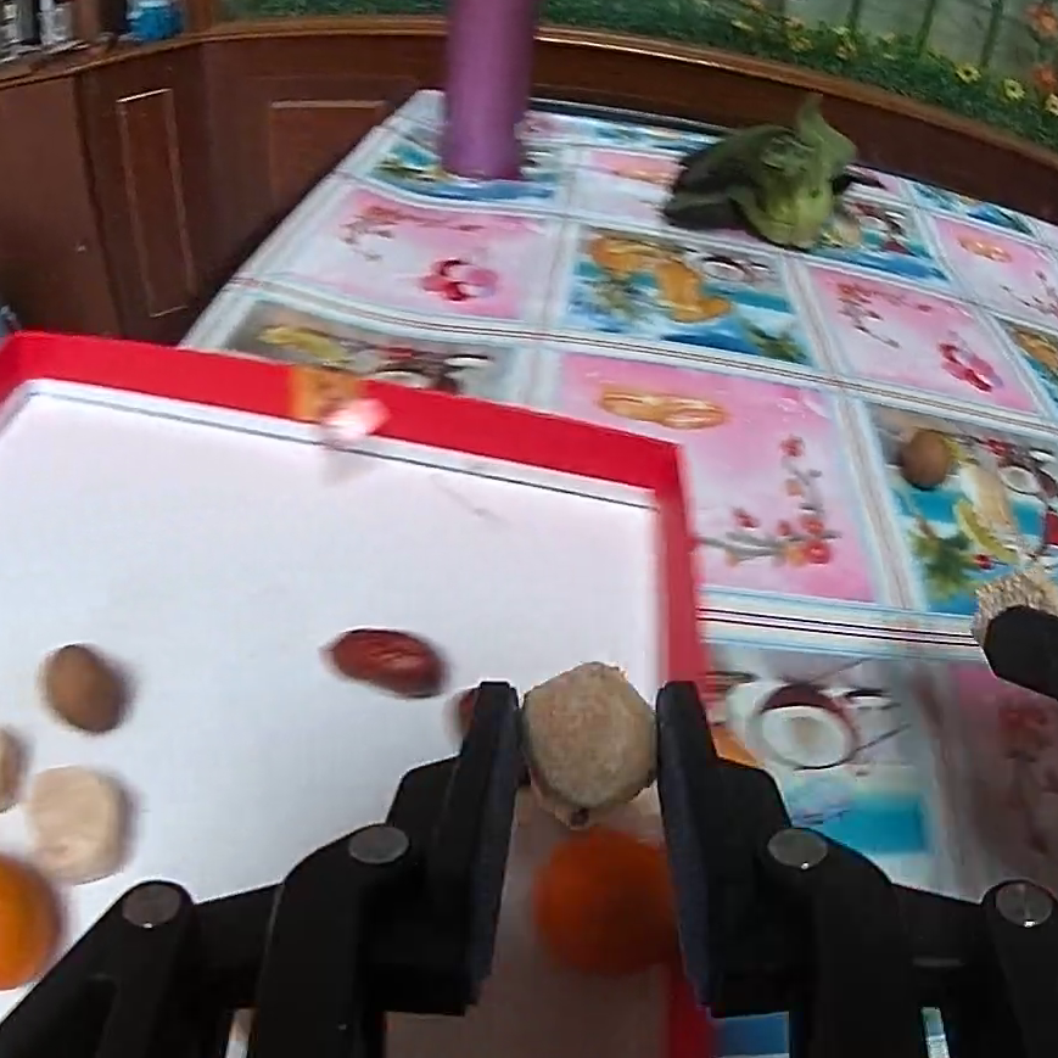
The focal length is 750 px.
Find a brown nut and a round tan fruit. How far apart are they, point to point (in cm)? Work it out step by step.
Brown nut: pixel (82, 686), depth ≈ 15.0 cm
Round tan fruit: pixel (591, 743), depth ≈ 11.2 cm
Gap in the image plane ≈ 12.3 cm
Depth gap = 15.0 - 11.2 = 3.8 cm
Distance = sqrt(gap in the image plane^2 + depth gap^2) = sqrt(12.3^2 + 3.8^2) = 12.9 cm
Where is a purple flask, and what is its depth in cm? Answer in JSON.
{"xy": [496, 22], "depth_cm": 40.4}
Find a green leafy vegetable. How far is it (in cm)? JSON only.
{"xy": [773, 186], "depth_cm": 43.1}
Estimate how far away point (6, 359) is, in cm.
21.8
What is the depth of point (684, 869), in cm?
8.2
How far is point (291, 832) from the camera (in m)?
0.159
